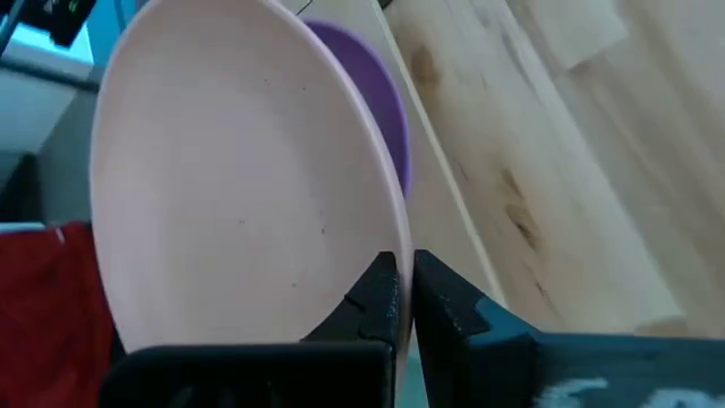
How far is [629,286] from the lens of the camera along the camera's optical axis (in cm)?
19.5

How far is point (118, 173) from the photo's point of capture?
177 mm

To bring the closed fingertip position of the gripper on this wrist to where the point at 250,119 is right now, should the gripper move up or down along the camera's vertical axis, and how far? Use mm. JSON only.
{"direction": "up", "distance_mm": 52}

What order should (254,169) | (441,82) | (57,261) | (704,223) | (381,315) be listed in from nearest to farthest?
(381,315) → (254,169) → (704,223) → (441,82) → (57,261)

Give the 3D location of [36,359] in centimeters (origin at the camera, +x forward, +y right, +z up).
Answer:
(53.1, -48.7, -22.4)

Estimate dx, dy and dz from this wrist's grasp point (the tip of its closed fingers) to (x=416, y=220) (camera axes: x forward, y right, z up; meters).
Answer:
(0.105, 0.016, 0.010)

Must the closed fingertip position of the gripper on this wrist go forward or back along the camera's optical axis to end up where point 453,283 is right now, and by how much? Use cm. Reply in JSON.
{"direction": "back", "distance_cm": 2.8}

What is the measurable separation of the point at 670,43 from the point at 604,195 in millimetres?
84

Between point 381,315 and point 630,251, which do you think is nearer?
point 381,315

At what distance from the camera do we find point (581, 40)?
210 mm

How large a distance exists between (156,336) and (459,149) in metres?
0.204

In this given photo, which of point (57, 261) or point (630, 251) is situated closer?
point (630, 251)

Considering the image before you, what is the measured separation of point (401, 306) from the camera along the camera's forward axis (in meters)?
0.082

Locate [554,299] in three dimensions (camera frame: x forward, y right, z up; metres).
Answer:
(0.214, 0.108, -0.055)

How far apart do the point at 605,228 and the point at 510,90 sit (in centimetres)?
9.9

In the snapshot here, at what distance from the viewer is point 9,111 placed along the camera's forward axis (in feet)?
7.940

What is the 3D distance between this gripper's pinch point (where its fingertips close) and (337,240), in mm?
30

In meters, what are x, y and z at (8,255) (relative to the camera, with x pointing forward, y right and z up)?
(0.575, -0.573, -0.078)

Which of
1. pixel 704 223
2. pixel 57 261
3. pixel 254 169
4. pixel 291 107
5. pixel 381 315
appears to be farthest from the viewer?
pixel 57 261

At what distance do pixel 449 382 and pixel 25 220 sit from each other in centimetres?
406.2

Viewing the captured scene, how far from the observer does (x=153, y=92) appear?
15.6 centimetres

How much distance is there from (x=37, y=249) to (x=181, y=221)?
631mm

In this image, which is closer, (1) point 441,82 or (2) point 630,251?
(2) point 630,251

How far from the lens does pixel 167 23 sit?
0.138 metres

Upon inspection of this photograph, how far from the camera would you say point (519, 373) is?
4.1 centimetres

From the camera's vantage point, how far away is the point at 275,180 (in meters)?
0.142

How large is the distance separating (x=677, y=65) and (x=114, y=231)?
11.73 inches
